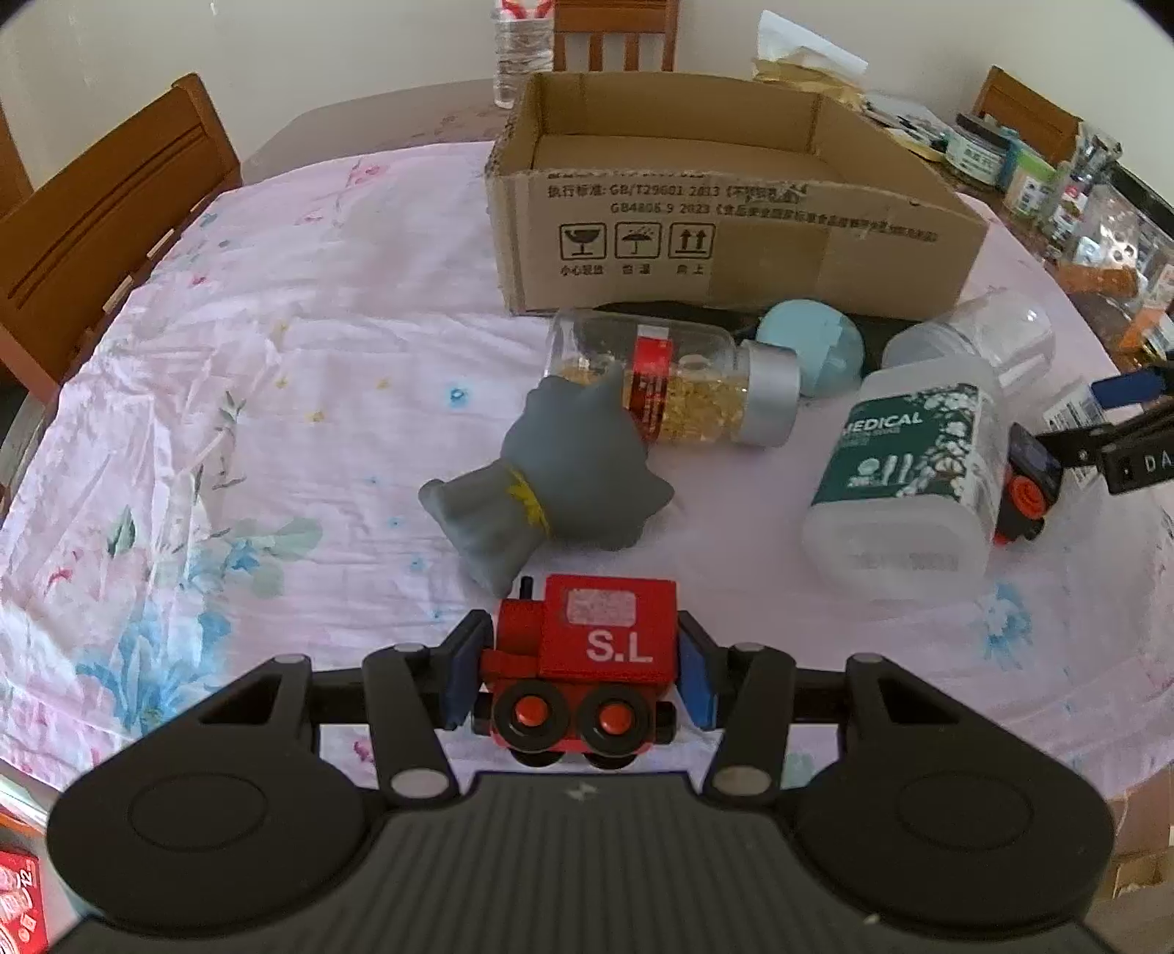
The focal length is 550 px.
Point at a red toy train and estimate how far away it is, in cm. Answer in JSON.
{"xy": [577, 671], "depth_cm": 11.9}
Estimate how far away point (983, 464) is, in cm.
13.3
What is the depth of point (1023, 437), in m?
0.181
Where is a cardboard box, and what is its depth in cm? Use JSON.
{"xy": [633, 187], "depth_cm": 19.7}
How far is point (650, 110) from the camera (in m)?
0.359
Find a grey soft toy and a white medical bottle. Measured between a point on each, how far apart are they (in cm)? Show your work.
Grey soft toy: at (572, 475), depth ≈ 15.6 cm
White medical bottle: at (902, 514), depth ≈ 13.7 cm
Difference across the image ≈ 9.5 cm
Depth difference = 15.6 − 13.7 = 1.9 cm
Total distance = √(difference across the image² + depth difference²) = √(9.5² + 1.9²) = 9.7 cm
